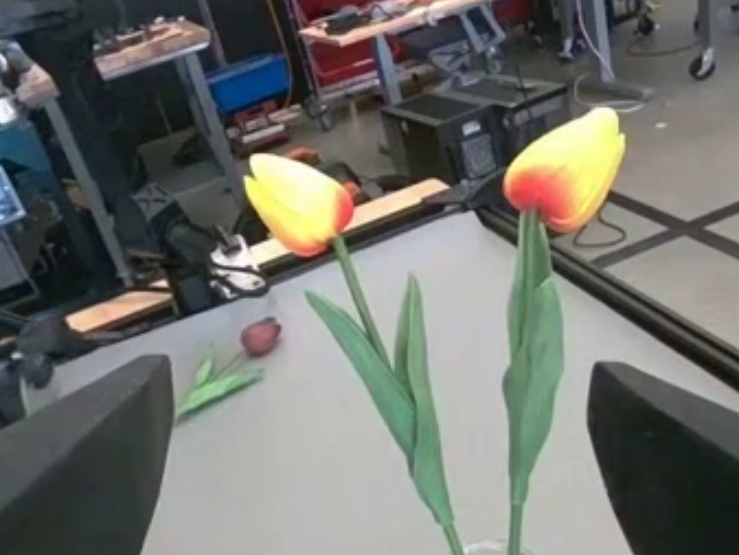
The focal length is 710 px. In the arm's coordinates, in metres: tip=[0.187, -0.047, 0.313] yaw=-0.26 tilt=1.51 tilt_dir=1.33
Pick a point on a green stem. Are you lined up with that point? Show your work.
Green stem: at (452, 534)
Spot straight below the gripper: below the picture
Error right in the picture ≈ -0.007 m
Error up in the picture ≈ 0.132 m
Picture right, in the arm's axes = (cos(yaw), sin(yaw)) = (cos(-0.26), sin(-0.26)) = (0.966, -0.257)
Picture up, in the arm's axes = (-sin(yaw), cos(yaw)) = (0.257, 0.966)
Move = error right × picture right + error up × picture up = -0.007 × (0.966, -0.257) + 0.132 × (0.257, 0.966) = (0.027, 0.129) m
Goal = tip + move = (0.187, -0.047) + (0.027, 0.129) = (0.214, 0.082) m
Distance to move = √(0.027² + 0.129²) = 0.132 m
Lined up (within 0.02 m)? 0.132 ≥ 0.02, so no
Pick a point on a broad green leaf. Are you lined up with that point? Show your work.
Broad green leaf: at (378, 378)
Spot straight below the gripper: below the picture
Error right in the picture ≈ -0.017 m
Error up in the picture ≈ 0.151 m
Picture right, in the arm's axes = (cos(yaw), sin(yaw)) = (cos(-0.26), sin(-0.26)) = (0.966, -0.257)
Picture up, in the arm's axes = (-sin(yaw), cos(yaw)) = (0.257, 0.966)
Move = error right × picture right + error up × picture up = -0.017 × (0.966, -0.257) + 0.151 × (0.257, 0.966) = (0.022, 0.150) m
Goal = tip + move = (0.187, -0.047) + (0.022, 0.150) = (0.209, 0.103) m
Distance to move = √(0.022² + 0.150²) = 0.152 m
Lined up (within 0.02 m)? 0.152 ≥ 0.02, so no
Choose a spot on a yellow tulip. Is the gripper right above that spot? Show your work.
Yellow tulip: at (560, 178)
Spot straight below the gripper: below the picture
Error right in the picture ≈ 0.062 m
Error up in the picture ≈ 0.131 m
Picture right, in the arm's axes = (cos(yaw), sin(yaw)) = (cos(-0.26), sin(-0.26)) = (0.966, -0.257)
Picture up, in the arm's axes = (-sin(yaw), cos(yaw)) = (0.257, 0.966)
Move = error right × picture right + error up × picture up = 0.062 × (0.966, -0.257) + 0.131 × (0.257, 0.966) = (0.094, 0.111) m
Goal = tip + move = (0.187, -0.047) + (0.094, 0.111) = (0.281, 0.064) m
Distance to move = √(0.094² + 0.111²) = 0.145 m
Lined up (within 0.02 m)? 0.145 ≥ 0.02, so no
